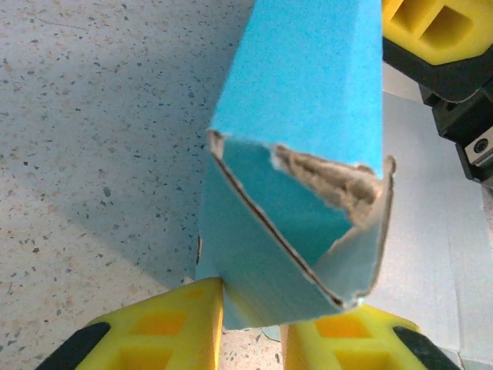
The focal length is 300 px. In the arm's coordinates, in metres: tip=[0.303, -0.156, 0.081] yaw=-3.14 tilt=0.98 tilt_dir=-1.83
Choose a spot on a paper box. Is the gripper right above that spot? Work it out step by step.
Paper box: pixel (308, 92)
Going straight down, the gripper lands at: (250, 294)
Offset right in the picture ≈ -0.013 m, ignoring height (the point only appears right of the landing spot because of the viewpoint)
Offset up in the picture ≈ 0.024 m
Picture right, in the arm's axes = (cos(yaw), sin(yaw)) = (cos(-3.14), sin(-3.14)) = (-1.000, -0.002)
Picture up, in the arm's axes = (-sin(yaw), cos(yaw)) = (0.002, -1.000)
Move = offset right × picture right + offset up × picture up = -0.013 × (-1.000, -0.002) + 0.024 × (0.002, -1.000) = (0.013, -0.024) m
Target = tip + move = (0.303, -0.156) + (0.013, -0.024) = (0.316, -0.180) m
Length of the move = √(0.013² + (-0.024)²) = 0.027 m
Lined up (within 0.02 m)? 0.027 ≥ 0.02, so no
